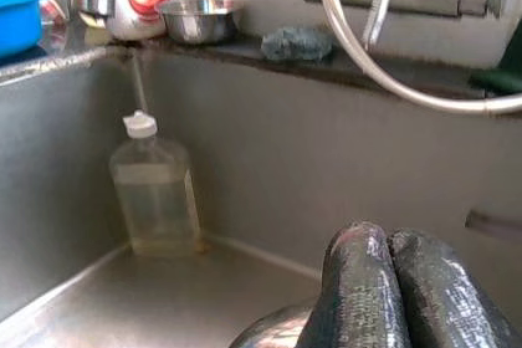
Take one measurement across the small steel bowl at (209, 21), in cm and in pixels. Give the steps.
Physical size ≈ 6.8 cm
Edge pixels: (165, 21), (235, 21)
Apparent size = 235 - 165 = 70 px
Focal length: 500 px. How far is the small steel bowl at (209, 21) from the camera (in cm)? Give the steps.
Distance from the camera = focal length × physical size / apparent size = 500 × 6.8 / 70 = 48.6 cm
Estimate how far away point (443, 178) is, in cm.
41.8
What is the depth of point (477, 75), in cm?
38.8
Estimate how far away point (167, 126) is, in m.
0.557
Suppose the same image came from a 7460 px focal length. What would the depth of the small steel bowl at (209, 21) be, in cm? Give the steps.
Distance from the camera = focal length × physical size / apparent size = 7460 × 6.8 / 70 = 724.7 cm
